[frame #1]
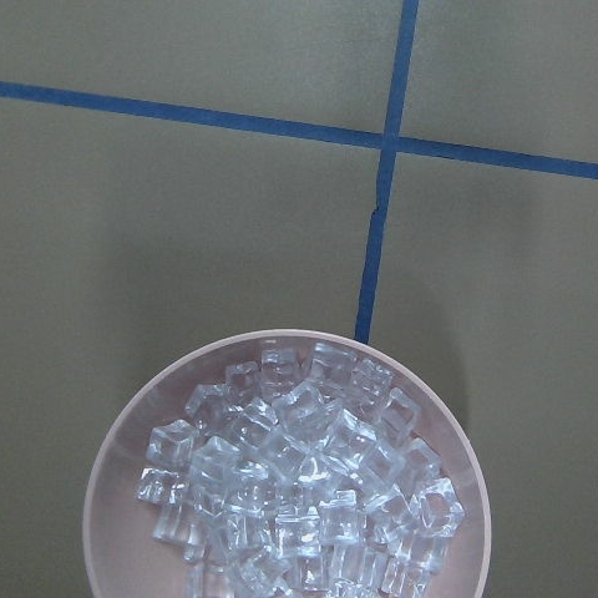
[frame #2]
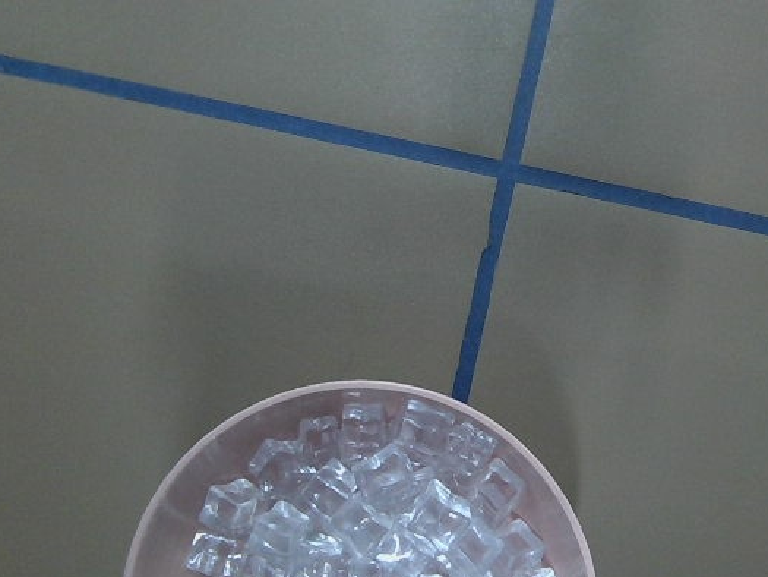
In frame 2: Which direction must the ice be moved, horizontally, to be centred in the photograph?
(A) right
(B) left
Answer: A
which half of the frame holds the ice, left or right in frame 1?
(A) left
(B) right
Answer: A
